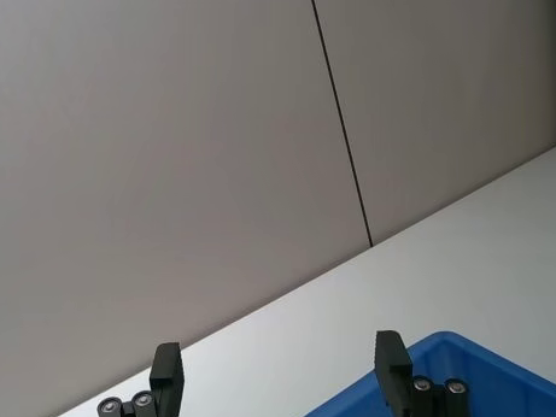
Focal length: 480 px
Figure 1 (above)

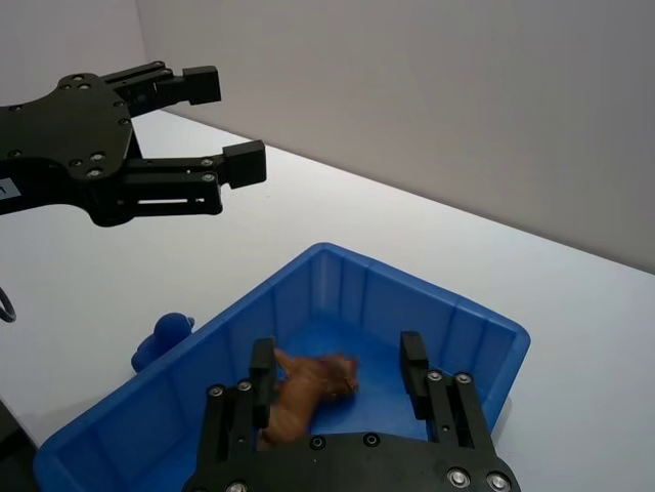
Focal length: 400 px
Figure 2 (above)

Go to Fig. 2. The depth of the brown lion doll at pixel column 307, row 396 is 276 mm.
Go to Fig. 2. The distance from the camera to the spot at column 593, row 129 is 421 mm.
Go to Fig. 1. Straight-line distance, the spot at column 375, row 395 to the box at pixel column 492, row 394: 79 mm.
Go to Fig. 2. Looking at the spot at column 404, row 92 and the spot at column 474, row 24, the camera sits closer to the spot at column 474, row 24.
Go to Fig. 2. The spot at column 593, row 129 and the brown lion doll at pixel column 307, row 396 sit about 398 mm from each other.
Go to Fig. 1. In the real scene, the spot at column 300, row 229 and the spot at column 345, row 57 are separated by 225 mm, point to point.
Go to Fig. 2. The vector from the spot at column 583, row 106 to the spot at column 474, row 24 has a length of 146 mm.
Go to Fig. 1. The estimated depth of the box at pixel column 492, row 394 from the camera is 330 mm.
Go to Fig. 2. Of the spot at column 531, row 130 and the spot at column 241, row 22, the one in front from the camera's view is the spot at column 531, row 130.
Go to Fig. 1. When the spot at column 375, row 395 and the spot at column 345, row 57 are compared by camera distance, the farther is the spot at column 345, row 57.
